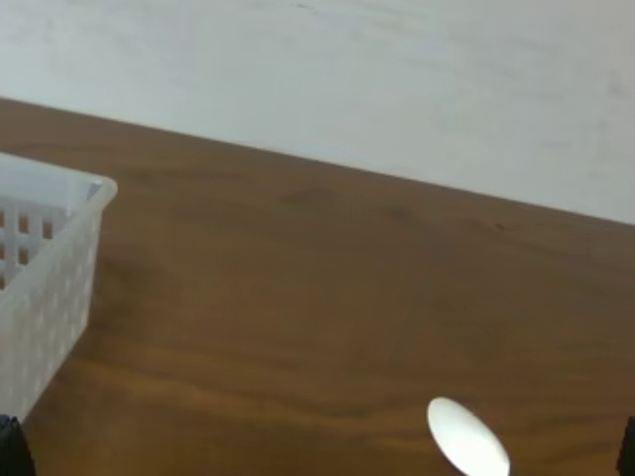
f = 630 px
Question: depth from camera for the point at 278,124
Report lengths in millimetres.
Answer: 610

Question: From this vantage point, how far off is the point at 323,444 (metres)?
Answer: 0.319

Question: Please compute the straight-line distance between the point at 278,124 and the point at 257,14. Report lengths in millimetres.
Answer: 105

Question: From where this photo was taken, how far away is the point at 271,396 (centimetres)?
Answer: 34.1

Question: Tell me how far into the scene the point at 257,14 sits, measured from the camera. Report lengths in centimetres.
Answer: 55.8

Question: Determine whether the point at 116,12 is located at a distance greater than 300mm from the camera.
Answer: yes

